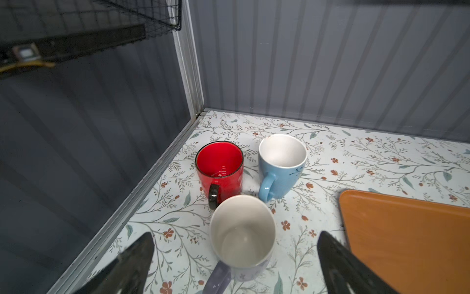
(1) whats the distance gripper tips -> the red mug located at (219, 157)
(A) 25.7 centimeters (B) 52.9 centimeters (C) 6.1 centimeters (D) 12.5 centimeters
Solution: A
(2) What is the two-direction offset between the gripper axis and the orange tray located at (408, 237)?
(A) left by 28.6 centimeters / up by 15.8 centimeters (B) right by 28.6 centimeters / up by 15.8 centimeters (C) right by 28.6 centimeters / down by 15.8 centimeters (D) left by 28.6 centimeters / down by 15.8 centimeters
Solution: C
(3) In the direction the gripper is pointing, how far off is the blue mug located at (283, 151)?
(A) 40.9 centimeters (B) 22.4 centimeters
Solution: B
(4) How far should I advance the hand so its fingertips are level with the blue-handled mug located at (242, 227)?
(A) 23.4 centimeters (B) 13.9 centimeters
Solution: B
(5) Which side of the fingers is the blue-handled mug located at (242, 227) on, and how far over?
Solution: right by 1.3 centimeters
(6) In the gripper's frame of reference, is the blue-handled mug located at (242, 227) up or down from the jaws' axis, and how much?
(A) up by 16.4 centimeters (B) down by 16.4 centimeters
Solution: B
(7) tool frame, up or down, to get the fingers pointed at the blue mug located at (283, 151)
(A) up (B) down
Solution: B
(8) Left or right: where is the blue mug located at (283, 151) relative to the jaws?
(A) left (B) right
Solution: B
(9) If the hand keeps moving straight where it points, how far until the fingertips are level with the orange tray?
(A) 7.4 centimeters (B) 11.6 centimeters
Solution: B
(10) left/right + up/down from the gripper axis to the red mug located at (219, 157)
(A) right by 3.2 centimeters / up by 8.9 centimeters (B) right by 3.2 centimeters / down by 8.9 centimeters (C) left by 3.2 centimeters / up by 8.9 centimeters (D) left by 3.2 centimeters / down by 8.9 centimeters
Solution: D
